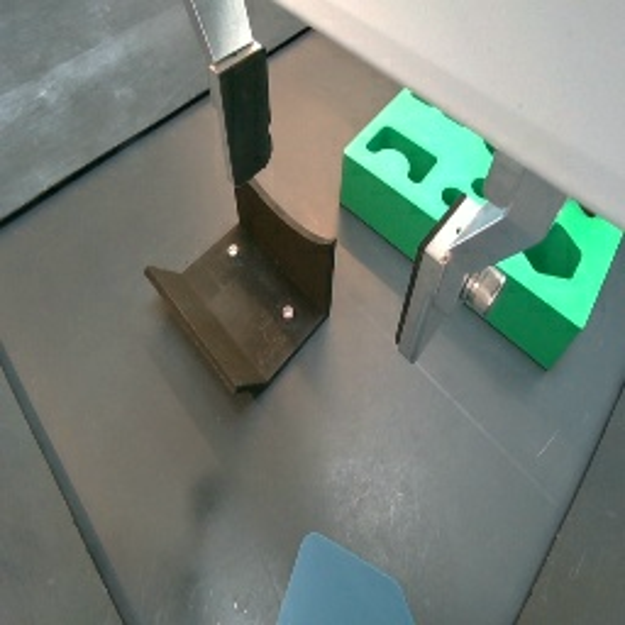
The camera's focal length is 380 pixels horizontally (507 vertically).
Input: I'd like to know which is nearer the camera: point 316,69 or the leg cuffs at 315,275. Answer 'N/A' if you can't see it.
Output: N/A
